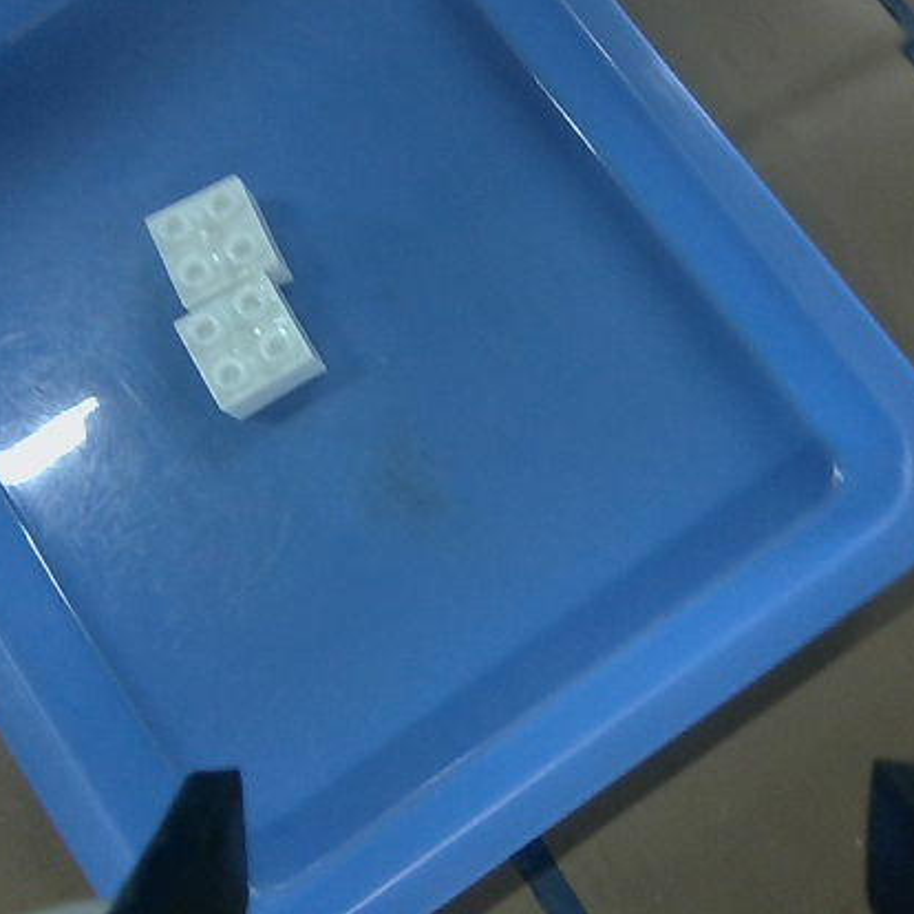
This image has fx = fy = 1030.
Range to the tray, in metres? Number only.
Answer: 0.314
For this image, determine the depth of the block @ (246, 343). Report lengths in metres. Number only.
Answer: 0.310
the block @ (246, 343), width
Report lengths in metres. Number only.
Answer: 0.032
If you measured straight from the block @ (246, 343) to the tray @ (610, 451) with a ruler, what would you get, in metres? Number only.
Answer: 0.115
